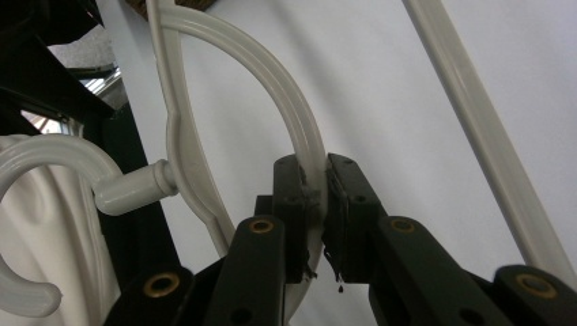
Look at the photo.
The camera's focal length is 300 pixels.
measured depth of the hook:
87 mm
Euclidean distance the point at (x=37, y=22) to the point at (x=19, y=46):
44 mm
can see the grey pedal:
No
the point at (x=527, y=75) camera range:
203 mm
